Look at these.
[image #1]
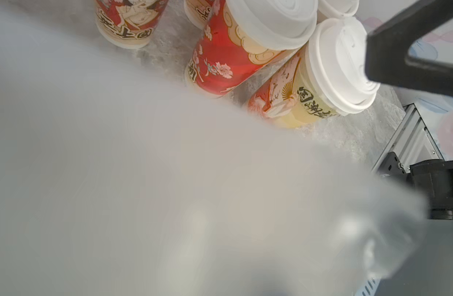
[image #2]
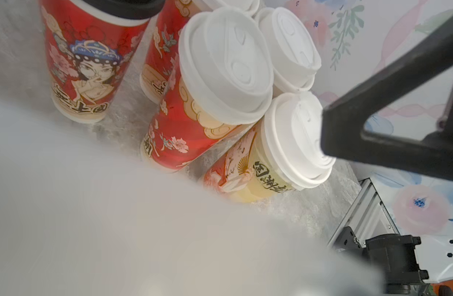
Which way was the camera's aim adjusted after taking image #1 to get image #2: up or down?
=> up
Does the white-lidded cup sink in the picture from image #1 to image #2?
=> yes
